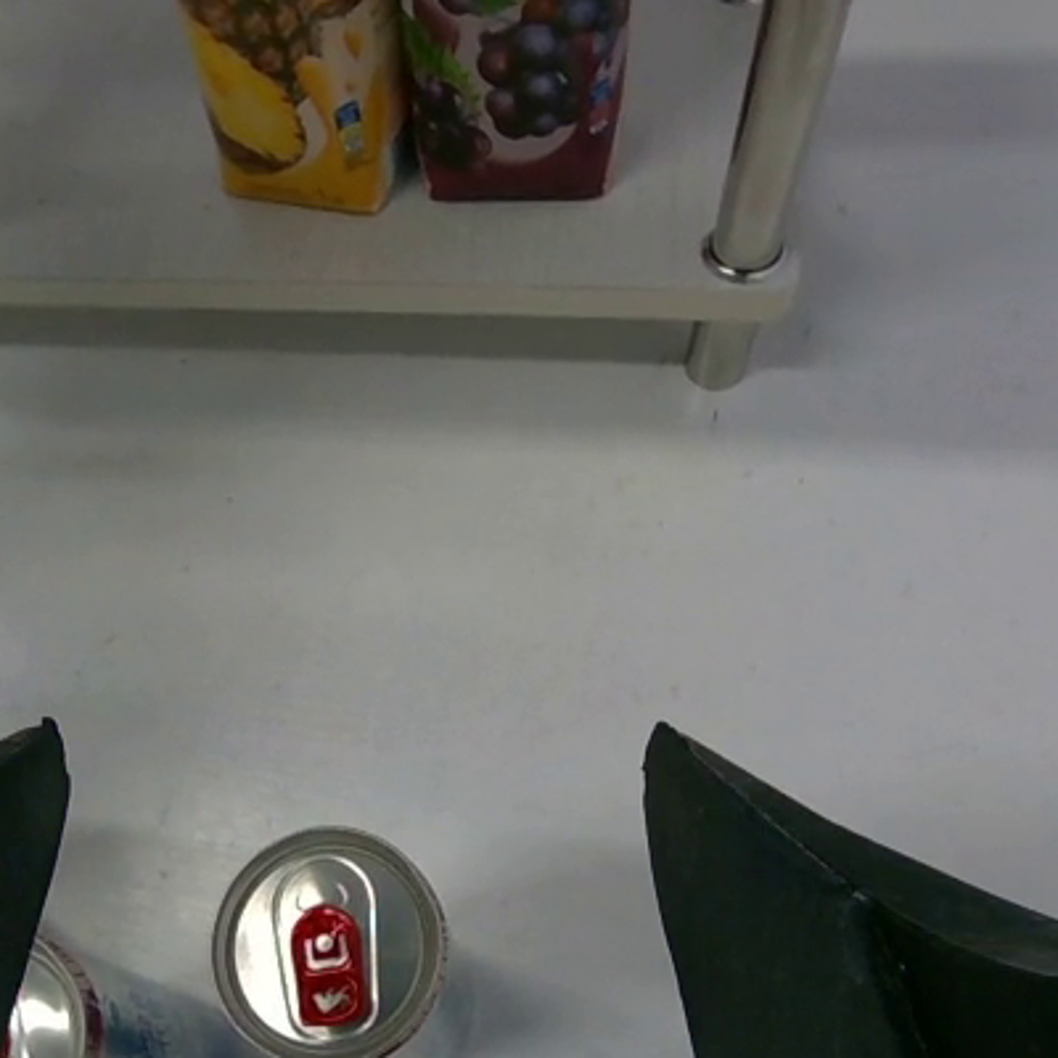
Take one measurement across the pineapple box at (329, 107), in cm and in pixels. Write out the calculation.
Actual size ≈ 7.2 cm
Opposite edges: (207, 107), (403, 107)
Size in pixels = 403 - 207 = 196 px
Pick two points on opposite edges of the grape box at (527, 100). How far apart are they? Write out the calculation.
Actual size ≈ 7.4 cm
Opposite edges: (413, 100), (620, 100)
Size in pixels = 620 - 413 = 207 px
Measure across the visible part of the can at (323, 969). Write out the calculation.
Actual size ≈ 5.1 cm
Opposite edges: (223, 998), (447, 934)
Size in pixels = √((447 - 223)² + (998 - 934)²) = 233 px
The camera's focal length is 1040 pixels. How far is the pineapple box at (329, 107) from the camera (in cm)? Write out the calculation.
Depth = focal length · actual size / size in pixels = 1040 · 7.2 / 196 = 38.2 cm
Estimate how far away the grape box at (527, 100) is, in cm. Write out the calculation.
Depth = focal length · actual size / size in pixels = 1040 · 7.4 / 207 = 37.2 cm
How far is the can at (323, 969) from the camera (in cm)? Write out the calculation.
Depth = focal length · actual size / size in pixels = 1040 · 5.1 / 233 = 22.8 cm
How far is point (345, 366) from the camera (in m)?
0.464
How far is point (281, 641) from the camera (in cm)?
40.9
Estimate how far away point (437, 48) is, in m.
0.351
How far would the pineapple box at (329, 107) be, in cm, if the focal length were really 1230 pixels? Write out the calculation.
Depth = focal length · actual size / size in pixels = 1230 · 7.2 / 196 = 45.2 cm
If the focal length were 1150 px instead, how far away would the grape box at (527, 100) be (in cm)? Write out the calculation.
Depth = focal length · actual size / size in pixels = 1150 · 7.4 / 207 = 41.1 cm
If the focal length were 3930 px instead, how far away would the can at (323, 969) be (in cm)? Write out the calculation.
Depth = focal length · actual size / size in pixels = 3930 · 5.1 / 233 = 86.0 cm
